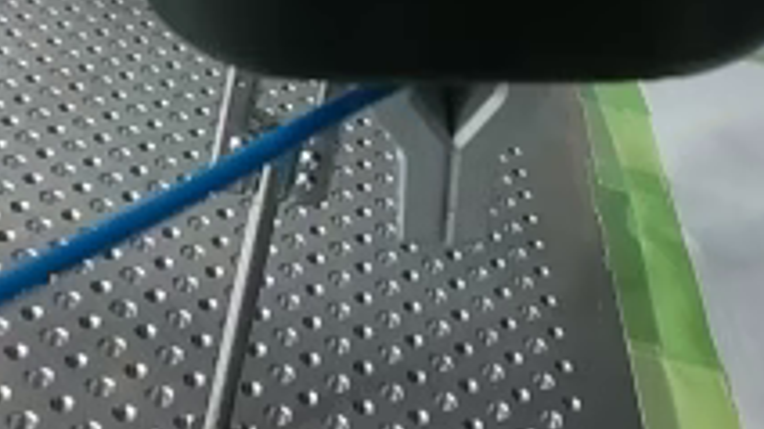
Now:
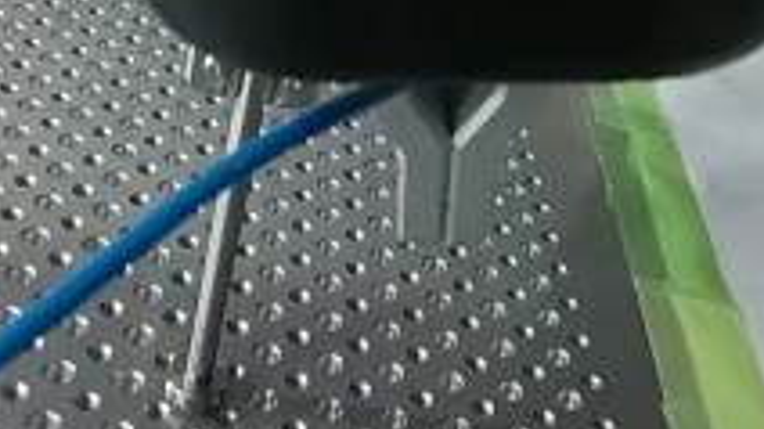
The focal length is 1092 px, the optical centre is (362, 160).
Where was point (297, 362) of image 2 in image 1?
[306, 423]
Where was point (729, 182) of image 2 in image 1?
[724, 243]
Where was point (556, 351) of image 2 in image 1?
[550, 414]
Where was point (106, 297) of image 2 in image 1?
[131, 359]
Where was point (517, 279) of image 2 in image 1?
[515, 342]
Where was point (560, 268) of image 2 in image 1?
[557, 332]
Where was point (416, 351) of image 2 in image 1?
[417, 413]
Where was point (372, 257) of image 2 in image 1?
[380, 320]
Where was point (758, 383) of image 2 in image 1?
out of view
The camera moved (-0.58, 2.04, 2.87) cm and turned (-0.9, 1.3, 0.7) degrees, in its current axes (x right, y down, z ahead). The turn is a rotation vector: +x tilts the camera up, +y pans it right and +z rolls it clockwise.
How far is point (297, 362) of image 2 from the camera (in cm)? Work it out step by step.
In image 1: (306, 423)
Lens distortion: small
With the camera's turn undone = (306, 423) rotated by (0.9, -1.3, -0.7) degrees = (284, 406)
Shift in y = 406 − 362 = 44 px
Pixels from centre = 406 − 160 = 246 px
Depth = (focal length × move down − pixels from centre × move ahead) / shift = (1092 × 2.04 − 246 × 2.87) / 44 = (2227.68 − 706.02) / 44 = 1521.66 / 44 = 34.6 cm
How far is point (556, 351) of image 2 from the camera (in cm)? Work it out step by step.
In image 1: (550, 414)
Lens distortion: small
With the camera's turn undone = (550, 414) rotated by (0.9, -1.3, -0.7) degrees = (527, 393)
Shift in y = 393 − 351 = 42 px
Pixels from centre = 393 − 160 = 233 px
Depth = (focal length × move down − pixels from centre × move ahead) / shift = (1092 × 2.04 − 233 × 2.87) / 42 = (2227.68 − 668.71) / 42 = 1558.97 / 42 = 37.1 cm
